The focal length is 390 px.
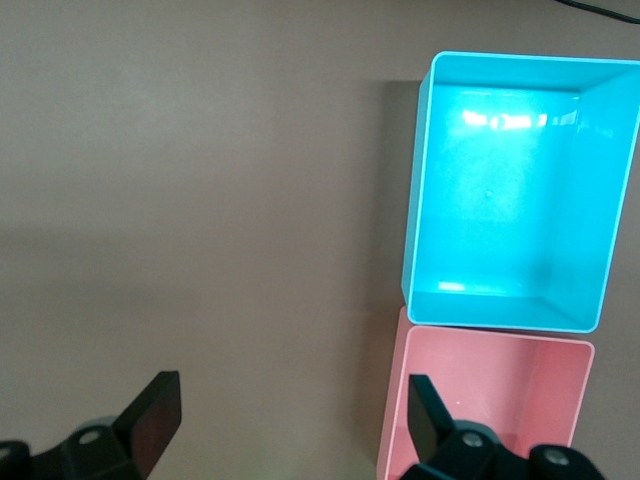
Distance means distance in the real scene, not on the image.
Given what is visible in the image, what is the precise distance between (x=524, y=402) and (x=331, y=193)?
0.450 meters

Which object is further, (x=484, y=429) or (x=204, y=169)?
(x=484, y=429)

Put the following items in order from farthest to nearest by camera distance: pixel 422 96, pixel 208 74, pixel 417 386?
pixel 208 74
pixel 422 96
pixel 417 386

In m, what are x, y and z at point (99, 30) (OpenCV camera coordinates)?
(-0.297, -0.283, 0.521)

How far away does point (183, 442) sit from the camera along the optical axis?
2.100 ft

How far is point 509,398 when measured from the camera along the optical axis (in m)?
0.607

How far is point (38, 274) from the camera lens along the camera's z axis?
0.590 meters

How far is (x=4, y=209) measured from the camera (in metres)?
0.572

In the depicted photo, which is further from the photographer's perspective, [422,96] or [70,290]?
[70,290]

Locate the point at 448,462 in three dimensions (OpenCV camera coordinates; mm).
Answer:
(32, 55, 95)

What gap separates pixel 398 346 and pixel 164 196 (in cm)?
40.5

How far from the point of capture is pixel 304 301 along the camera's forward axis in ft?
1.925

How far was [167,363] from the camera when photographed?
2.011ft

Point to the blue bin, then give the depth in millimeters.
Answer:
(421, 190), 458 millimeters

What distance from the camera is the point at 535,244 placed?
0.562 metres

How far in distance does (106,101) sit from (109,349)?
37.4 centimetres

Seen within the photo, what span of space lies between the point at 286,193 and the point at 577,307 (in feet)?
1.379

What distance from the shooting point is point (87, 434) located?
10.7 centimetres
